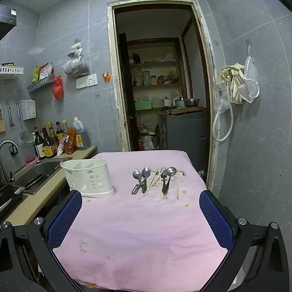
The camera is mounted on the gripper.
- How far back is the surface at [121, 151] relative to the pink cloth at [139, 235], as seen by the camera?
- Estimated 77.7cm.
- The surface at [155, 146] or the white caddy at [88, 177]: which one is nearer the camera?
- The white caddy at [88, 177] is the nearer one.
- Say the depth of the surface at [209, 66].
- I'd say 83.5cm.
- Tell me the distance from the camera to the surface at [120, 153].
- 73.6cm or so.
- Could you estimate how far the surface at [230, 116] is from the camera?
- It's roughly 81.6cm from the lens.
- am i right that the surface at [182, 214] is further from camera than the surface at [173, 48]
- no
